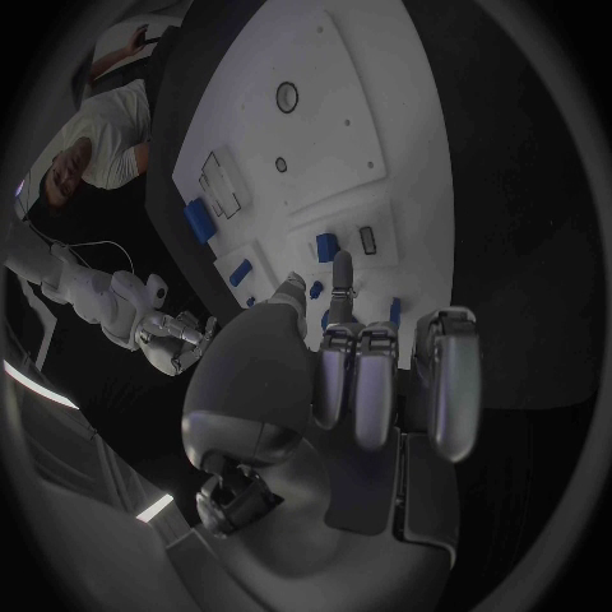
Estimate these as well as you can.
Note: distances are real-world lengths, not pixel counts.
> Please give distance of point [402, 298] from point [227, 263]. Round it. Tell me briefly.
Around 0.28 m, point to point.
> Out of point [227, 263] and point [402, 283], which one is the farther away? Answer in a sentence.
Point [227, 263] is farther.
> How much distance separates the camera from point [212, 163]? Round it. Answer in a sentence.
It's roughly 0.16 m from the lens.
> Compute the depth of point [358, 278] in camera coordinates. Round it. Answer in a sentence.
I'd estimate 0.19 m.
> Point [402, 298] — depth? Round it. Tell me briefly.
Roughly 0.17 m.
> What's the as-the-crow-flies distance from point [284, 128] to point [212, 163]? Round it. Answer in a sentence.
I get 0.10 m.
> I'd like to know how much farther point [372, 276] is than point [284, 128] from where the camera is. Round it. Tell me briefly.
Just about 0.06 m.
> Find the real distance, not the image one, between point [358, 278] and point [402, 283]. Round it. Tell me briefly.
Straight line: 0.05 m.
